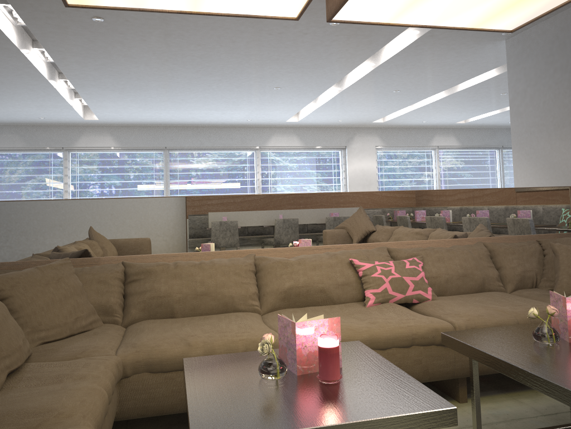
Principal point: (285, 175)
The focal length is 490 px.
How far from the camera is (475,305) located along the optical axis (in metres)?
2.49

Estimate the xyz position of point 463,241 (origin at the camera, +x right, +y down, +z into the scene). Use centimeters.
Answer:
(116, 43, 322)

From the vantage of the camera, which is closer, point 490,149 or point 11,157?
point 11,157

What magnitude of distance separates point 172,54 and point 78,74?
1356mm

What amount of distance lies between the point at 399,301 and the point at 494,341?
0.81m

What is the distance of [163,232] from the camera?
2.79 metres

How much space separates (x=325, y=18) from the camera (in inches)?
163

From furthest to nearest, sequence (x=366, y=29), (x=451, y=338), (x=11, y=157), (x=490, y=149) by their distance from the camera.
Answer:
(x=490, y=149) → (x=11, y=157) → (x=366, y=29) → (x=451, y=338)

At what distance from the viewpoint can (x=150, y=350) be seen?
76.8 inches

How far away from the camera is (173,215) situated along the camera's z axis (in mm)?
2809

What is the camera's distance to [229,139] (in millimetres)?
9431

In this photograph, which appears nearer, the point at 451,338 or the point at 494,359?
the point at 494,359

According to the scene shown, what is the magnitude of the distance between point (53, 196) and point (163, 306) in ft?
24.0

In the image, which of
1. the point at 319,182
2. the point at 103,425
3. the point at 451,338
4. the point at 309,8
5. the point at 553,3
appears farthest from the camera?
the point at 319,182

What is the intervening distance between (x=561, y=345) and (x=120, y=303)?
190 centimetres

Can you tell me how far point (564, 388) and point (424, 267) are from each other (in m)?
1.45

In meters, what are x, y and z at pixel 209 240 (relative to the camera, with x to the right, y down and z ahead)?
(-0.44, 0.37, 2.84)

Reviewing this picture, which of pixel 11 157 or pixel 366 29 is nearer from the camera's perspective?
pixel 366 29

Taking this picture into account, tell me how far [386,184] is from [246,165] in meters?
2.98

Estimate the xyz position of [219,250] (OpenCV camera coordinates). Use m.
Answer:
(-0.38, 0.43, 2.85)

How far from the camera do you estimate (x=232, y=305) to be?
2.49 metres

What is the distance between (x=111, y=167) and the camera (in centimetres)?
906

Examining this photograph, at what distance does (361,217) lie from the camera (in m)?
3.07
